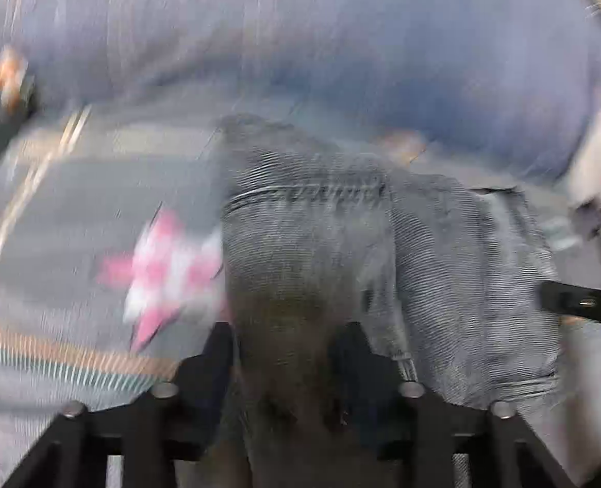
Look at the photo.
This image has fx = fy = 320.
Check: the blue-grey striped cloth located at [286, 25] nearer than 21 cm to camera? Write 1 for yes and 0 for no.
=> 0
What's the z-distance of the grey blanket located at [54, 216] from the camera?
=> 19.2 cm.
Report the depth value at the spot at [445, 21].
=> 31.3 cm.
